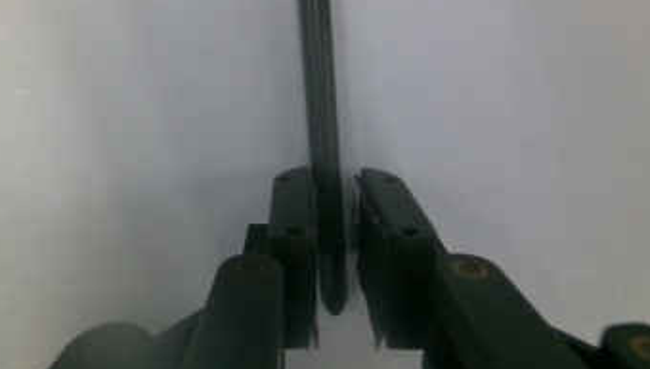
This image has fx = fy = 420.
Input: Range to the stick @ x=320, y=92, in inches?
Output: 3.9 inches
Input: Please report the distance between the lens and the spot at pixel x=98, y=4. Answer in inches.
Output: 3.8 inches
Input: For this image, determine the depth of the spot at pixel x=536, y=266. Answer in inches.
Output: 4.5 inches
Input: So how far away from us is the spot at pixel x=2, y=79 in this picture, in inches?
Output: 3.9 inches
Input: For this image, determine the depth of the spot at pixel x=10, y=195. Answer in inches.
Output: 4.1 inches
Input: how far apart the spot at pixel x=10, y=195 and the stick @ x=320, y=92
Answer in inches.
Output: 3.4 inches
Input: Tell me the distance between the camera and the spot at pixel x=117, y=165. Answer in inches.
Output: 4.1 inches
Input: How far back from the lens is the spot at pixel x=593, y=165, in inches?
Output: 4.3 inches
